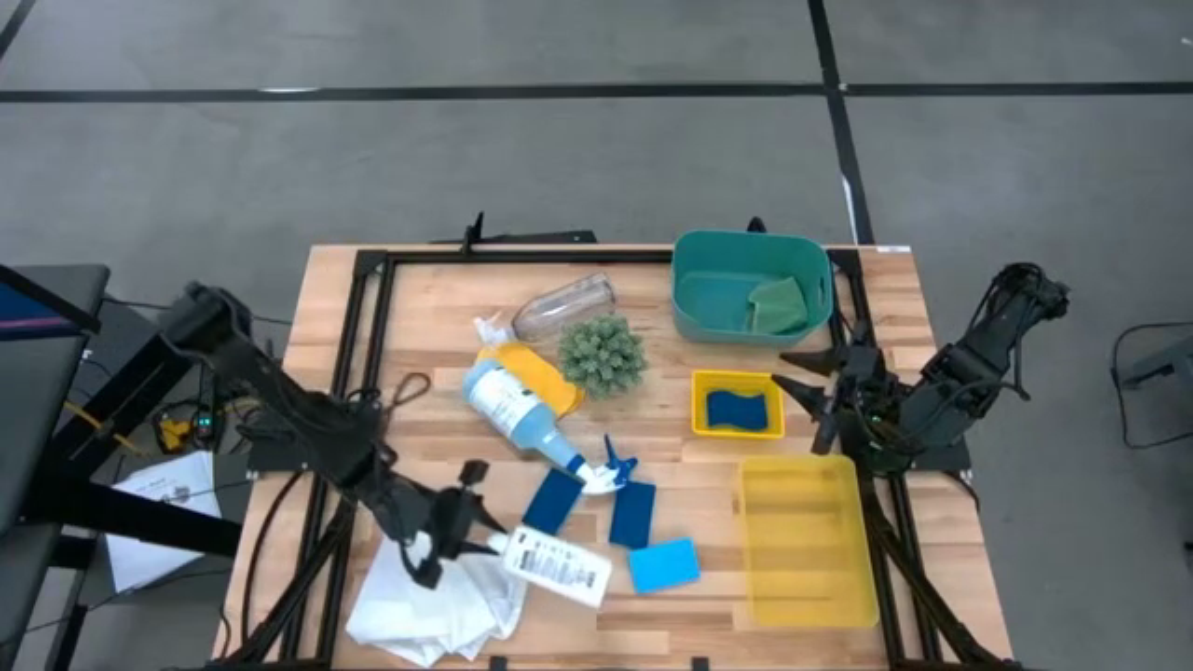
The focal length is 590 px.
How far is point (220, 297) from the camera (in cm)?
72.0
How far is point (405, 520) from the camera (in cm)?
70.5
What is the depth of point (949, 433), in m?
0.63
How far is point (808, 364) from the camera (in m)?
0.79
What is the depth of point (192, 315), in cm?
70.3
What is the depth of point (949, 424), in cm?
62.9
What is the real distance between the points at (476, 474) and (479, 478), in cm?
0.7
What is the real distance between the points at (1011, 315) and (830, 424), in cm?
27.2
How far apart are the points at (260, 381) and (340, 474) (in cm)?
14.8
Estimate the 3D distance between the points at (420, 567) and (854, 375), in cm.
60.5
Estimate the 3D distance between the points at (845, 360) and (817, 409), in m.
0.08
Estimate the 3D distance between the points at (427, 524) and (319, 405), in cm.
26.5
